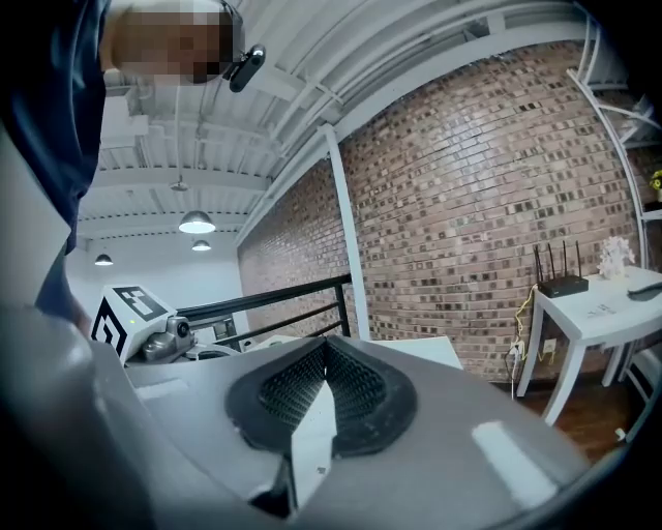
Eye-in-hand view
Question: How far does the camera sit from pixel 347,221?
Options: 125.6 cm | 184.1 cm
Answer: 125.6 cm

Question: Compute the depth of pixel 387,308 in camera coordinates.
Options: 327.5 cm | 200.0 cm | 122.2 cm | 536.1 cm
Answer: 122.2 cm

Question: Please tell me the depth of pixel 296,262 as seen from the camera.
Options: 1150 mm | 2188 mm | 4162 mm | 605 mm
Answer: 2188 mm

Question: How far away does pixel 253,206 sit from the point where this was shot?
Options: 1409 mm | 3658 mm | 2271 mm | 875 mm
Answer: 3658 mm

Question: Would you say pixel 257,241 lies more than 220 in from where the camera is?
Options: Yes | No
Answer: No

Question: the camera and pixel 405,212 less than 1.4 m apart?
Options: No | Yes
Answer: Yes

